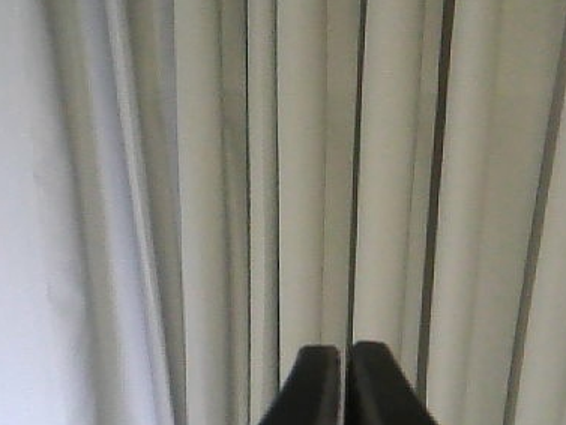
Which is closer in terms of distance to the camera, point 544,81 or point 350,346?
point 544,81

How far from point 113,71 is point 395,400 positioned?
89.0cm

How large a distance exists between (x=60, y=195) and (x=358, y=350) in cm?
85.3

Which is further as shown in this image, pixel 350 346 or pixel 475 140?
pixel 350 346

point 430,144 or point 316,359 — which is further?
point 430,144

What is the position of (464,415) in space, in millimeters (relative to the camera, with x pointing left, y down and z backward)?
(-260, 290, -1054)

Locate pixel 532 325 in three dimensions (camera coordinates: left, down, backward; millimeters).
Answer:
(-329, 149, -965)

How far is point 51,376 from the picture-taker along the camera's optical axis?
959mm

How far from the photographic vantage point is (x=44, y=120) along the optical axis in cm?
89.0

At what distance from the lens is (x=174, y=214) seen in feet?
3.30

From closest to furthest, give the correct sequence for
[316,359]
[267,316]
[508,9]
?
[316,359], [508,9], [267,316]

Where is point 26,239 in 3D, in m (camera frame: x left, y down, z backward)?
(0.304, 0.032, -0.922)

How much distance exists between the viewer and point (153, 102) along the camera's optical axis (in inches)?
37.70

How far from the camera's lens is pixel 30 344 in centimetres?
95.5

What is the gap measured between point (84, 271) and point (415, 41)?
0.50m

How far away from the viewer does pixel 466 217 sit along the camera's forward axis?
3.072 ft

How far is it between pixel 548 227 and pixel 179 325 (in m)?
0.51

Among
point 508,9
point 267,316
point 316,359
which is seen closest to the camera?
point 316,359

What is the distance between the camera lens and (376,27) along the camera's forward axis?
886 millimetres

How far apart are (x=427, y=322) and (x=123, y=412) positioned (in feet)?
1.43

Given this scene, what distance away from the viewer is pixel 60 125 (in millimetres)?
911

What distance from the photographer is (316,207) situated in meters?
0.96

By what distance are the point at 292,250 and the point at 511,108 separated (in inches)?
12.97
